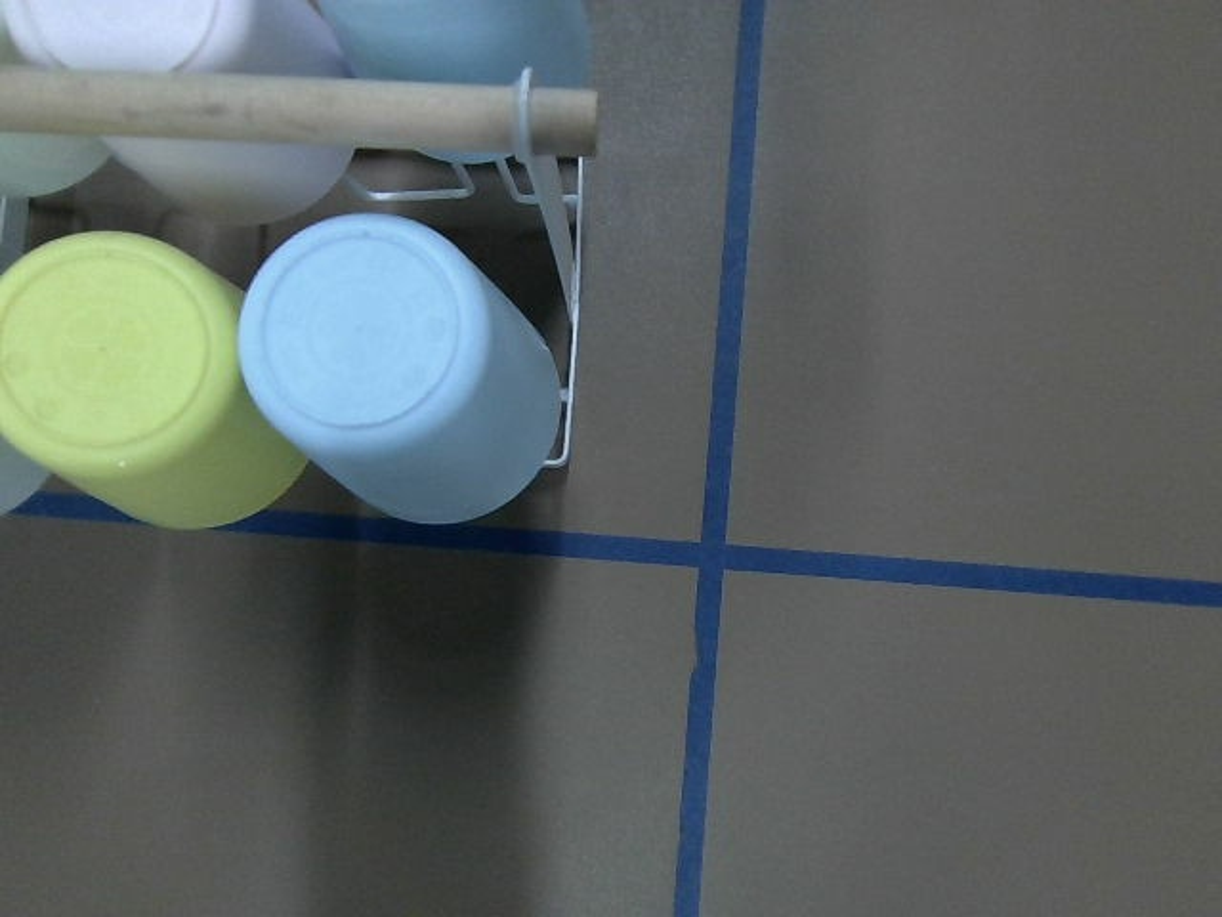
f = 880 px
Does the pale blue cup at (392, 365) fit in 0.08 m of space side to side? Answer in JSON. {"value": true}
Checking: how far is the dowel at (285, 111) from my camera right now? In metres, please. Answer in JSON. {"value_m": 0.185}
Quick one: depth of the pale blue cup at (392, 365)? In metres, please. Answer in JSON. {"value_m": 0.197}
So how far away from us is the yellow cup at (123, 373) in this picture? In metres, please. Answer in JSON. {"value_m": 0.199}
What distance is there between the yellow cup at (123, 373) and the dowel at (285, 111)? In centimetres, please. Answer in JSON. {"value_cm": 7.0}
